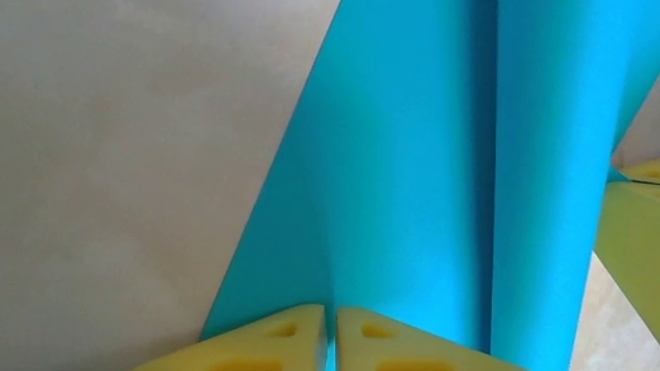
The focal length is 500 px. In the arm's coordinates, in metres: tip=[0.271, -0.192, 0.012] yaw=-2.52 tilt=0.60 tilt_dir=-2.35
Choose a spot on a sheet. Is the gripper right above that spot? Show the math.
Sheet: pixel (435, 93)
Spot straight below the gripper: (325, 324)
Offset right in the picture ≈ 0.023 m
Offset up in the picture ≈ 0.043 m
Picture right, in the arm's axes = (cos(yaw), sin(yaw)) = (cos(-2.52), sin(-2.52)) = (-0.813, -0.582)
Picture up, in the arm's axes = (-sin(yaw), cos(yaw)) = (0.582, -0.813)
Move = offset right · picture right + offset up · picture up = 0.023 · (-0.813, -0.582) + 0.043 · (0.582, -0.813) = (0.006, -0.048) m
Goal = tip + move = (0.271, -0.192) + (0.006, -0.048) = (0.277, -0.240) m
Length of the move = √(0.006² + (-0.048)²) = 0.048 m
Lined up (within 0.02 m)? 0.048 ≥ 0.02, so no
